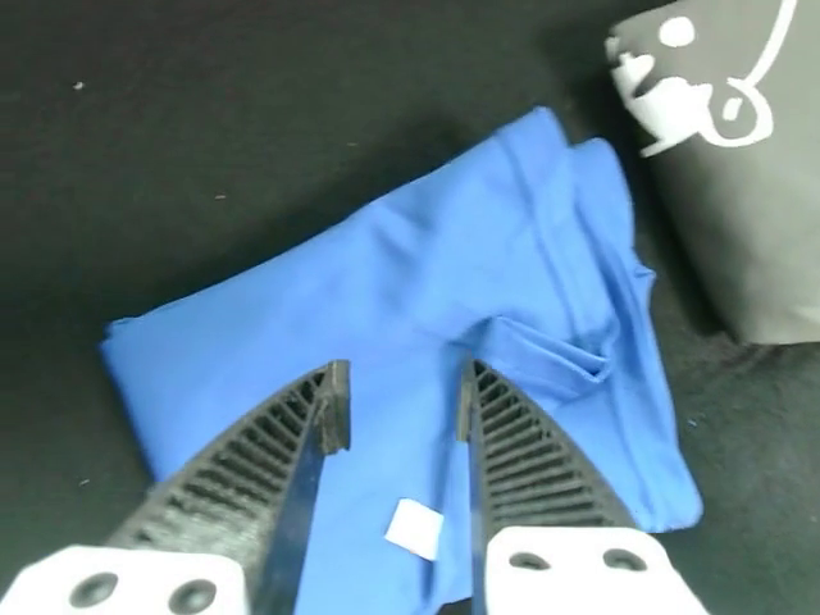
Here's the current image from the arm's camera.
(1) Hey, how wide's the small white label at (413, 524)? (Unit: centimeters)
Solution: It's about 2.0 centimeters across.
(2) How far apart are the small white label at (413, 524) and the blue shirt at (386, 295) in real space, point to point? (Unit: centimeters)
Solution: Best guess: 9.3 centimeters.
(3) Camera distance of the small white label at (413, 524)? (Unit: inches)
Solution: It's roughly 9.0 inches from the lens.
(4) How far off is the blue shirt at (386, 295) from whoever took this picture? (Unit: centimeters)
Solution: That's 24.2 centimeters.
